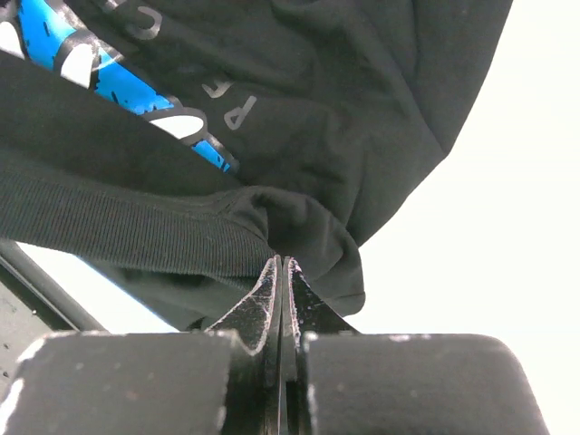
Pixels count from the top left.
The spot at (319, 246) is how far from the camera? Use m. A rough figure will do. ~0.21 m
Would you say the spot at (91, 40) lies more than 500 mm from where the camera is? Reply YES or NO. NO
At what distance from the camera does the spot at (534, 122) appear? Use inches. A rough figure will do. ~11 in
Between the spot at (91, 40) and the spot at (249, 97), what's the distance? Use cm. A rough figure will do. ~11 cm
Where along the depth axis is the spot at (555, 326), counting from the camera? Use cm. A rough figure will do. ~27 cm
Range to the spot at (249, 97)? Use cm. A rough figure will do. ~26 cm
